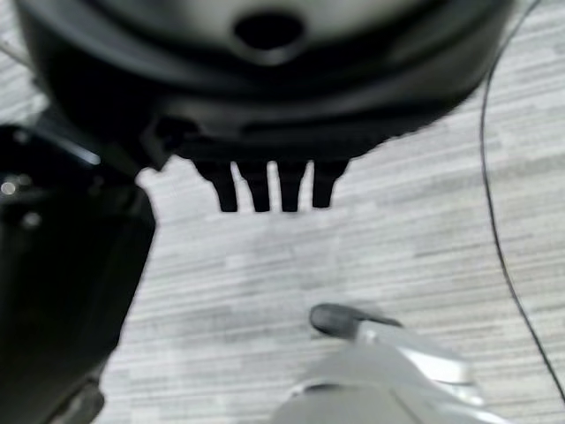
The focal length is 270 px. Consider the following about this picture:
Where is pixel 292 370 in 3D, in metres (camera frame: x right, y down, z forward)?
(0.025, 0.329, 0.587)

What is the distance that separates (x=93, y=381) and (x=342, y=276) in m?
0.55

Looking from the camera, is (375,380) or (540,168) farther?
(540,168)

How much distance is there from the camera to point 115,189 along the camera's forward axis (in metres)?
0.06

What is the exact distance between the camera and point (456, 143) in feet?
1.91

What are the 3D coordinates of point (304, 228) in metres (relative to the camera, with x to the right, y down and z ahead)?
(0.054, 0.018, 0.623)

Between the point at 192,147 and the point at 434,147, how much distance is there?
0.65 metres

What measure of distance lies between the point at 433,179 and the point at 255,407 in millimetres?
638

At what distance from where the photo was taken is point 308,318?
59.4 cm

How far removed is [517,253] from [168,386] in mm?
828

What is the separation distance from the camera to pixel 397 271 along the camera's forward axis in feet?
1.87

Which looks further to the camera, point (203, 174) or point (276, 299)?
point (276, 299)

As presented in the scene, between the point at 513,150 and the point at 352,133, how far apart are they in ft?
2.25

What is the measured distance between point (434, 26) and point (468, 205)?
0.63m

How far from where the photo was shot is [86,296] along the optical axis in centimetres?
6.1

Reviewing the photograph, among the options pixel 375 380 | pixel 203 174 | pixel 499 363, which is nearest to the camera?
pixel 203 174

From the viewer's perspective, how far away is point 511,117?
56.4cm

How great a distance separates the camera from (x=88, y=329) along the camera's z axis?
2.49 inches

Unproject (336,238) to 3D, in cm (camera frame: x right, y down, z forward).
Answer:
(12.6, 3.9, 60.5)

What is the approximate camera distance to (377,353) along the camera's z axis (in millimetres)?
274

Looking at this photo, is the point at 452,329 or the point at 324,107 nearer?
the point at 324,107

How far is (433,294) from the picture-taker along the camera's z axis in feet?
1.81

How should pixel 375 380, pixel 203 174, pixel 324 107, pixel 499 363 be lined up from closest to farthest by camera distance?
1. pixel 324 107
2. pixel 203 174
3. pixel 375 380
4. pixel 499 363
